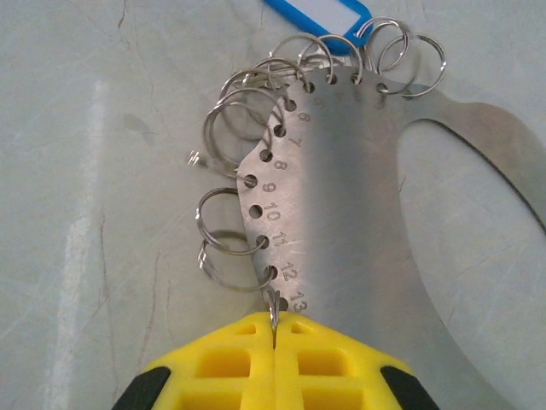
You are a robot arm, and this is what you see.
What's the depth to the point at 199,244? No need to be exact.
I'd estimate 11 cm.
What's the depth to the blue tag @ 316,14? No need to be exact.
I'd estimate 12 cm.
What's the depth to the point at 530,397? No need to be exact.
I'd estimate 11 cm.
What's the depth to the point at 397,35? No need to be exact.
I'd estimate 13 cm.
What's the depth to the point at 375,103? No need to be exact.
I'd estimate 12 cm.
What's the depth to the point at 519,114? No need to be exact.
I'd estimate 12 cm.
